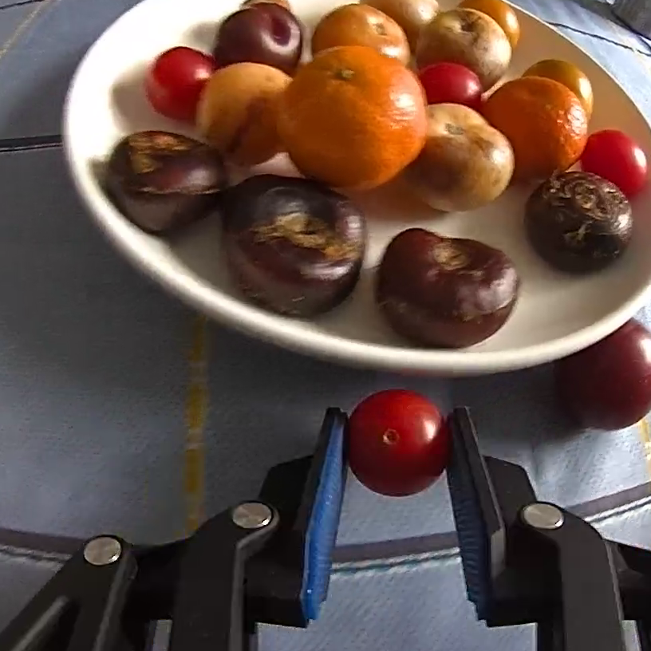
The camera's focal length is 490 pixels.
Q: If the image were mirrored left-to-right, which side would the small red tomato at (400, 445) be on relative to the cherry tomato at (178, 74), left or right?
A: left
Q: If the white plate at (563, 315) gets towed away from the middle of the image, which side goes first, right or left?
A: right
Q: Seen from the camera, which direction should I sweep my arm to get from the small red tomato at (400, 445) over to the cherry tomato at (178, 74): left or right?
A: left
